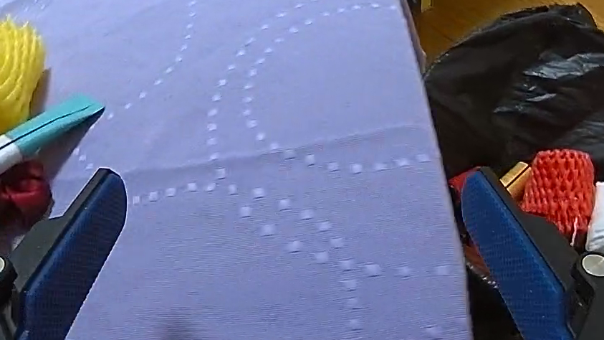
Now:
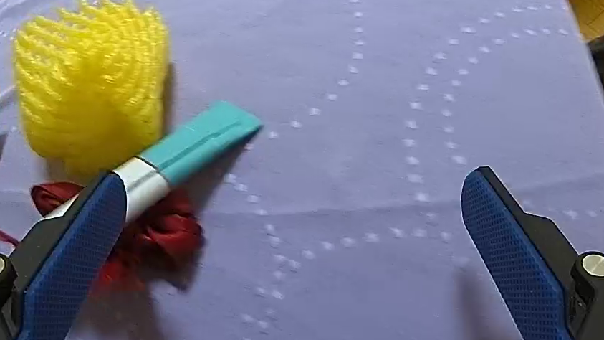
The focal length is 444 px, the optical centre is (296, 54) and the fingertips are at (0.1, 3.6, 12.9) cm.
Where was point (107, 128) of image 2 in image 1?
out of view
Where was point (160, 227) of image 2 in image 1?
[17, 188]
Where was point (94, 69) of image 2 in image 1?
out of view
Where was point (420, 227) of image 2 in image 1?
[211, 182]
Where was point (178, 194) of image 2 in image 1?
[32, 162]
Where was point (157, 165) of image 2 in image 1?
[14, 138]
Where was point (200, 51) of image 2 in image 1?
[72, 58]
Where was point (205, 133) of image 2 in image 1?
[57, 115]
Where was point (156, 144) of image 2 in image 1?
[19, 125]
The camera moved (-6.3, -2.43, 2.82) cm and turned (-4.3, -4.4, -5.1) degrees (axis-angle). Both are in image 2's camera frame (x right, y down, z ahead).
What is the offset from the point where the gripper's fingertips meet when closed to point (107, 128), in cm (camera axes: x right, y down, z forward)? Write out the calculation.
In image 1: out of view, so can't triangulate
Depth by eye ~ 14.5 cm
Right of the camera ~ -6.7 cm
Down from the camera ~ 2.6 cm
From the fingertips = (right, down, depth) - fingertips = (-6.7, 2.6, 14.5) - (0.1, 3.6, 12.9) = (-6.8, -1.0, 1.6) cm
Is that point where the fingertips would close? no
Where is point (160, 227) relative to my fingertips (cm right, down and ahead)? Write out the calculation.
In image 1: (17, 188)
Lens distortion: too large to triangulate
Depth by eye ~ 13.7 cm
Right of the camera ~ -4.6 cm
Down from the camera ~ 5.9 cm
From the fingertips = (right, down, depth) - fingertips = (-4.6, 5.9, 13.7) - (0.1, 3.6, 12.9) = (-4.7, 2.3, 0.8) cm
Is that point where the fingertips would close? no
